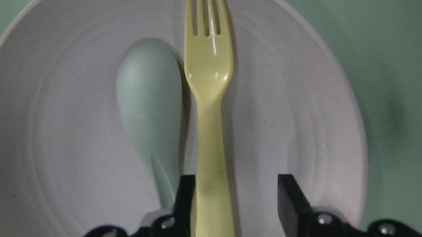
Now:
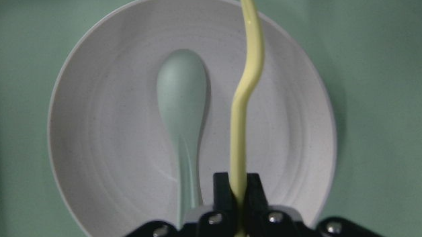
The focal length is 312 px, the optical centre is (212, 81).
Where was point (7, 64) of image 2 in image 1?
out of view
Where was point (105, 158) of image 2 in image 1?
[60, 192]
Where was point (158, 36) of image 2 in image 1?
[111, 24]
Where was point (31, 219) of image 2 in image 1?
out of view
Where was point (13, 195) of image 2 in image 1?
out of view
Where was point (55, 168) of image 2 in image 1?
out of view
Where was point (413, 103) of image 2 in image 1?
out of view
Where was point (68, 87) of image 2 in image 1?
out of view
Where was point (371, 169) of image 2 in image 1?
[410, 176]
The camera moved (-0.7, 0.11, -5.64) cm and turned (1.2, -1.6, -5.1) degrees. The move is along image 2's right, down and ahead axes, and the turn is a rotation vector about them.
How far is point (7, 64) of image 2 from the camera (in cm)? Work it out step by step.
Same point in image 1: out of view, so can't triangulate
Depth ~ 25.7 cm
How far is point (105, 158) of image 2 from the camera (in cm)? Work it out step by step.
Same point in image 1: (60, 192)
Lens distortion: small
Corrected for the turn = (60, 192) rotated by (-1.2, 1.6, 5.1) degrees = (60, 184)
Disparity in x = 60 - 105 = -45 px
Pixels from centre = 60 - 212 = -152 px
Depth = (focal length * move right - pixels from centre * move ahead) / disparity = (312 * (-0.7) - (-152) * (-5.64)) / (-45) = (-218.4 - 857.28) / (-45) = -1075.68 / (-45) = 23.9 cm
